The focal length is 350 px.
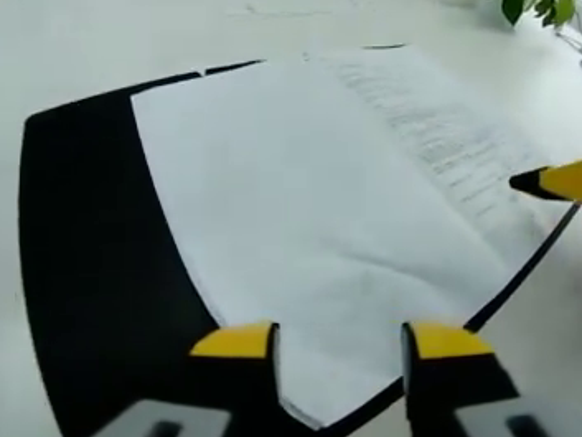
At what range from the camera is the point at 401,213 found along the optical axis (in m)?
0.237

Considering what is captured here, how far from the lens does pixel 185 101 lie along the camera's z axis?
286 mm

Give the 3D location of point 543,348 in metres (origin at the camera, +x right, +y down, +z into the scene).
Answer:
(0.171, 0.102, 0.187)

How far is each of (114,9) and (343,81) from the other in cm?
36.7

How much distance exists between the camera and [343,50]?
380 millimetres

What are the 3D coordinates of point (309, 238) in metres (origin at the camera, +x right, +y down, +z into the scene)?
(0.011, 0.012, 0.219)

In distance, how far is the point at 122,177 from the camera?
23.0 cm

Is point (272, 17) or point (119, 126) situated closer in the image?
point (119, 126)

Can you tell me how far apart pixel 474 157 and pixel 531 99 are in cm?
26.7

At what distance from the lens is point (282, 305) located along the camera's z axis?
191mm

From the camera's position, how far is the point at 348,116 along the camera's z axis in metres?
0.295

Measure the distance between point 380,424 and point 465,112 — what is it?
318 mm

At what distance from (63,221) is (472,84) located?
0.483m

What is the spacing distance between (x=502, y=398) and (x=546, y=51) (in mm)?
944

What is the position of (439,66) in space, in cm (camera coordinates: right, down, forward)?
(19.5, -19.9, 40.0)

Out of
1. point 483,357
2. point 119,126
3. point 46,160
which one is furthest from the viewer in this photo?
point 119,126

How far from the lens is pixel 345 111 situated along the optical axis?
0.982ft

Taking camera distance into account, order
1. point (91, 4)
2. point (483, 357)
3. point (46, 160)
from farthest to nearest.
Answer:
point (91, 4) → point (46, 160) → point (483, 357)

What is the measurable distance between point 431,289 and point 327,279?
2.59 inches

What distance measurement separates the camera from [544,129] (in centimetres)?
36.9

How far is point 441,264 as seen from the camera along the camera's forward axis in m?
0.214

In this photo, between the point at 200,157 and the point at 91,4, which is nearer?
the point at 200,157

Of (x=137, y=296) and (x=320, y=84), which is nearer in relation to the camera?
(x=137, y=296)
